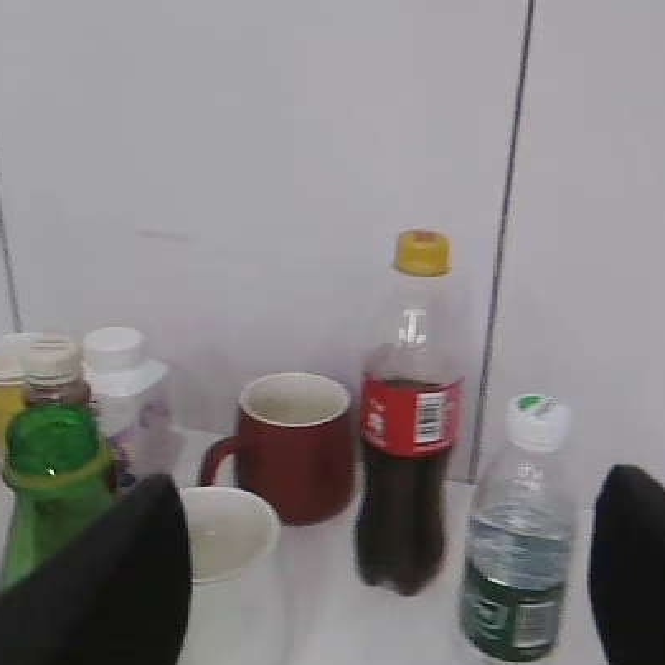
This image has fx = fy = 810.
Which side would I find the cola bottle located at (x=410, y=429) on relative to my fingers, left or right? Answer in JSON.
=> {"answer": "right"}
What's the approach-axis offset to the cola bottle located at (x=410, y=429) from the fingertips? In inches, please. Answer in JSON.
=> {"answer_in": 10.8}
